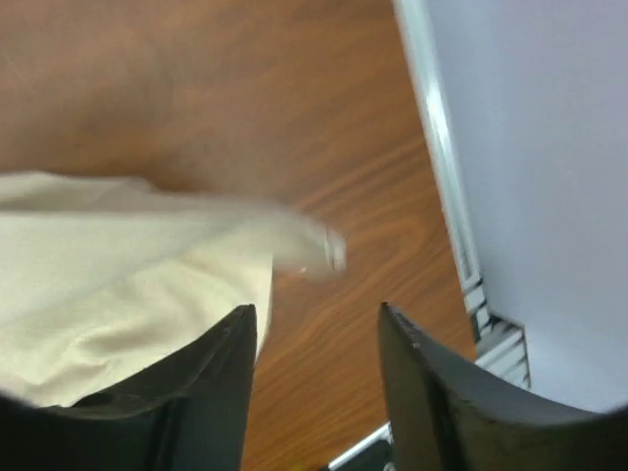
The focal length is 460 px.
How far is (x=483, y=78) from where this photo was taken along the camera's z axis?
0.40m

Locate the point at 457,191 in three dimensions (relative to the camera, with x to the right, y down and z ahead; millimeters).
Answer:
(140, -43, 446)

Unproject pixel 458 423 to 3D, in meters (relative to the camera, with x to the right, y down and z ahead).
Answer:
(0.020, 0.026, 0.062)

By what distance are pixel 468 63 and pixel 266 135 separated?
0.20 meters

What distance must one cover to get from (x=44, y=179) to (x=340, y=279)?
23.5 cm

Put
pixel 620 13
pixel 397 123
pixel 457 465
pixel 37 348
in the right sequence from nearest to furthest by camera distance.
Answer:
1. pixel 457 465
2. pixel 620 13
3. pixel 37 348
4. pixel 397 123

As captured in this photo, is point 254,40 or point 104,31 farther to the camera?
point 254,40

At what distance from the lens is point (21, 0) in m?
0.27

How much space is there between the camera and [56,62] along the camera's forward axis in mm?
279

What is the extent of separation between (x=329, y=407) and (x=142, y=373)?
377 millimetres

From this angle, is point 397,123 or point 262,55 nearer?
point 262,55

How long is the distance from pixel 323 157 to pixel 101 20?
17.5 cm

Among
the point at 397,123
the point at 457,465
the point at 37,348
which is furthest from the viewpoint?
the point at 397,123

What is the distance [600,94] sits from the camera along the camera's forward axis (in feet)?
1.04

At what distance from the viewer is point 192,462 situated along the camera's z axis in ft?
0.24

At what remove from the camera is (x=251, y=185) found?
349 mm

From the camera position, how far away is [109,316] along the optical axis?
0.33 metres

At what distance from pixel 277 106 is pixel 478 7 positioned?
18.7 centimetres

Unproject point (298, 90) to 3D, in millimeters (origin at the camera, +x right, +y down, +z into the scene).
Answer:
(-12, -108, 347)

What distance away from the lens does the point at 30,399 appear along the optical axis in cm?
31.6

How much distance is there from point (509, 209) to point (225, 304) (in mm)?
290

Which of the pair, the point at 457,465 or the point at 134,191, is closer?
the point at 457,465

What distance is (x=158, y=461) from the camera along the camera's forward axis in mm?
60
